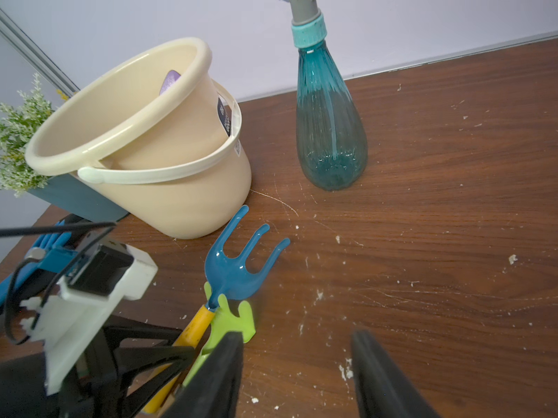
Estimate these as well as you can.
The z-distance from the camera to the surface at 437,78 is 41cm.
The estimated depth of the surface at 82,352 from the camera is 16cm.
From the surface at 63,127 to the surface at 294,20 it is 30cm.
The 3D distance between the surface at 82,352 and the surface at 437,78 comes to 58cm.
The camera sees the surface at 296,310 at a depth of 26cm.
In the real scene, the surface at 146,161 and the surface at 304,400 are separated by 25cm, point to point.
Along the camera's viewing axis, the surface at 63,127 is 30cm out.
The distance from the camera to the surface at 294,20 is 21cm.
